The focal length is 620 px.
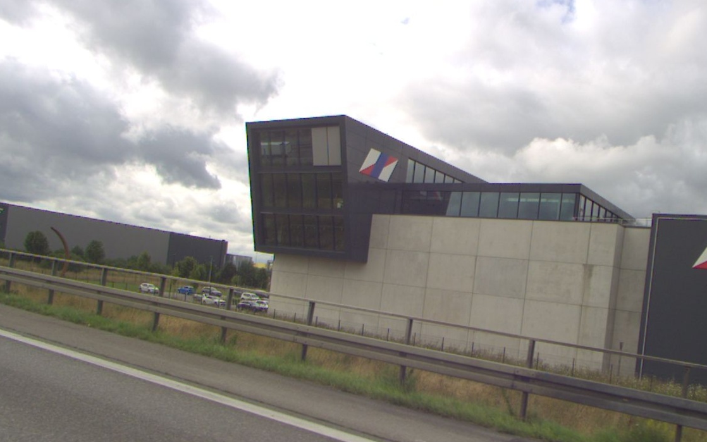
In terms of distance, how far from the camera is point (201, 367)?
9.48 meters

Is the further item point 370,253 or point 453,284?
point 370,253

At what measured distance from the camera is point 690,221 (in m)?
54.5

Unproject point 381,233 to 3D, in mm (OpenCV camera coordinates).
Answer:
(3587, 1441, 76970)

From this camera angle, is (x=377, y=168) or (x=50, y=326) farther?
(x=377, y=168)

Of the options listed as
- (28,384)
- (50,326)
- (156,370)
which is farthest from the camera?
(50,326)

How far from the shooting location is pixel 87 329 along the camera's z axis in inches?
493

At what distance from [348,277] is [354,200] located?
10.0m

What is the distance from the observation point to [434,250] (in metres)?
71.7

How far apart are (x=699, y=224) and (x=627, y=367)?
14.9m

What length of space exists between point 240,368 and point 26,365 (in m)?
2.99

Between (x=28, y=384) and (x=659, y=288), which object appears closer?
(x=28, y=384)

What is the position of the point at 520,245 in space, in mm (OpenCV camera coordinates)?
(17784, 2417, 64856)

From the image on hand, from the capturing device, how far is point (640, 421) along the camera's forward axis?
24.0ft

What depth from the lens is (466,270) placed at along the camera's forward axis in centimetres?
6852

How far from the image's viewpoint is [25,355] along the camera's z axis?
342 inches

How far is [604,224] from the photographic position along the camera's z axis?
59464mm

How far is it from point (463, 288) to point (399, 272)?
29.7 ft

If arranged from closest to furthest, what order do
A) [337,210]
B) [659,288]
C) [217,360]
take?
[217,360], [659,288], [337,210]

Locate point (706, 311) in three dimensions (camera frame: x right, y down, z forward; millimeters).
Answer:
(31616, 7608, 52262)

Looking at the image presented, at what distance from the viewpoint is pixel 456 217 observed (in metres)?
70.3

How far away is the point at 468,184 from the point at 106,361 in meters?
70.3

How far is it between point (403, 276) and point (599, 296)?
23696 millimetres
